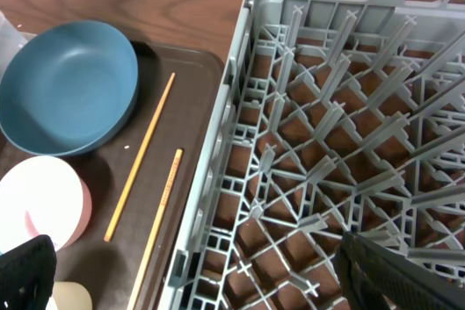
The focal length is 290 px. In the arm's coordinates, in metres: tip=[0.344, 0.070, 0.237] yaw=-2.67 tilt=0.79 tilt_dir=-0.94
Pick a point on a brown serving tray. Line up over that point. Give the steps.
Brown serving tray: pixel (98, 263)
Going straight down, the gripper lands at: (226, 257)
Gap right in the image: about -0.152 m
Gap up in the image: about -0.008 m
Image right, in the arm's axes = (cos(yaw), sin(yaw)) = (cos(-2.67), sin(-2.67)) = (-0.891, -0.454)
Image up, in the arm's axes = (-sin(yaw), cos(yaw)) = (0.454, -0.891)
Move = gap right * image right + gap up * image up = -0.152 * (-0.891, -0.454) + (-0.008) * (0.454, -0.891) = (0.132, 0.076) m
Target = tip + move = (0.344, 0.070) + (0.132, 0.076) = (0.476, 0.146) m
Distance to move = sqrt(0.132^2 + 0.076^2) = 0.152 m
Lined up already (within 0.02 m)? 0.152 >= 0.02, so no
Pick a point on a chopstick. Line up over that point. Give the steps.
Chopstick: pixel (129, 182)
Going straight down, the gripper lands at: (226, 257)
Gap right in the image: about -0.118 m
Gap up in the image: about 0.089 m
Image right, in the arm's axes = (cos(yaw), sin(yaw)) = (cos(-2.67), sin(-2.67)) = (-0.891, -0.454)
Image up, in the arm's axes = (-sin(yaw), cos(yaw)) = (0.454, -0.891)
Move = gap right * image right + gap up * image up = -0.118 * (-0.891, -0.454) + 0.089 * (0.454, -0.891) = (0.146, -0.026) m
Target = tip + move = (0.344, 0.070) + (0.146, -0.026) = (0.490, 0.044) m
Distance to move = sqrt(0.146^2 + (-0.026)^2) = 0.148 m
Lined up already (within 0.02 m)? 0.148 >= 0.02, so no
